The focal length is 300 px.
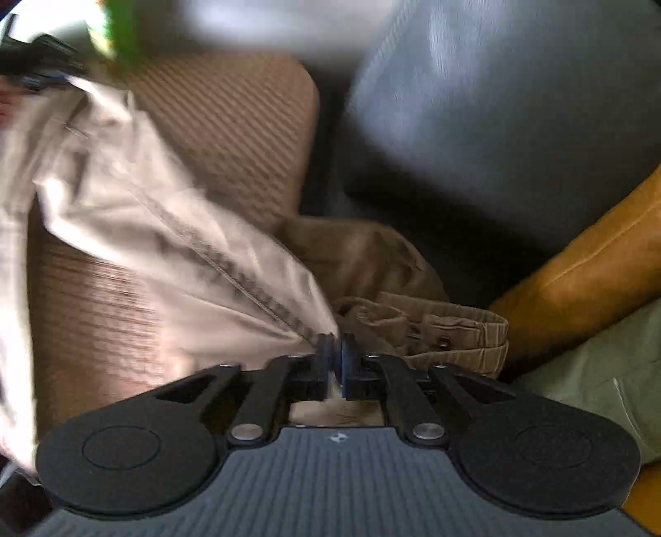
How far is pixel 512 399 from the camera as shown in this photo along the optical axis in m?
0.063

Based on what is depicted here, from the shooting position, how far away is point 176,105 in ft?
1.109

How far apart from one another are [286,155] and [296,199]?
0.056 meters

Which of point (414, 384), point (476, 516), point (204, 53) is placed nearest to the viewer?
point (476, 516)

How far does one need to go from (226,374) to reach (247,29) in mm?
473

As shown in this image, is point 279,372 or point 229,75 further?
point 229,75

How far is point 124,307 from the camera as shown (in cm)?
27.3

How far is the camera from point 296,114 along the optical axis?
356 mm

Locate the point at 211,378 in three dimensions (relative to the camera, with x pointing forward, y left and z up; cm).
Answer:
(7.9, 3.5, -3.1)

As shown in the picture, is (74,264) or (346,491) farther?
(74,264)

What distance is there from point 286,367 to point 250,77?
418 mm

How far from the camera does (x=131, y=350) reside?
269mm

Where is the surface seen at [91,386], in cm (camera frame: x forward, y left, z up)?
(25.3, 28.0, -13.4)

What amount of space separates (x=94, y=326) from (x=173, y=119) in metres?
0.275

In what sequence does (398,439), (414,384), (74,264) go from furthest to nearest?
1. (74,264)
2. (414,384)
3. (398,439)

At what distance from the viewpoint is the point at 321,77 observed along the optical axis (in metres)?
0.402

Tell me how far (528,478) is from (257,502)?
4.6 cm

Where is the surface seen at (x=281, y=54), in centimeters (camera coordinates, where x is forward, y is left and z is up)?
(38.0, 8.1, 32.4)

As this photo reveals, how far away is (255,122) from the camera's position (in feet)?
1.127

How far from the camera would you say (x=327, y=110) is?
385mm

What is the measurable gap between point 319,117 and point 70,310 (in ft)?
1.306

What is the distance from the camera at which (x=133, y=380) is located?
0.266m
